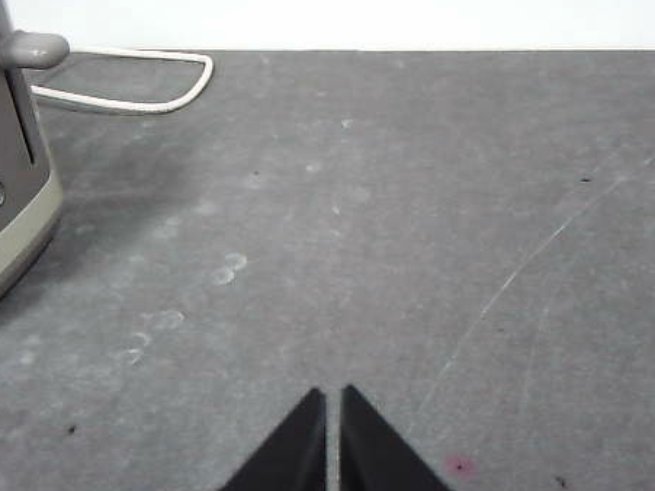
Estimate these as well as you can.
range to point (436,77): 0.626 m
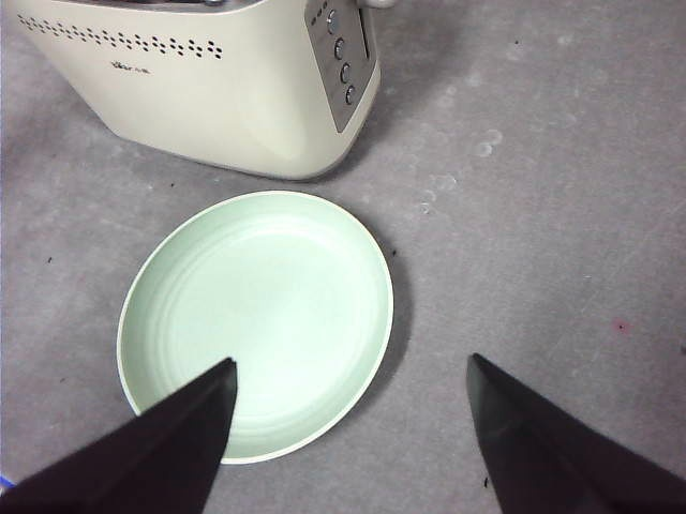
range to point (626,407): 0.293 m
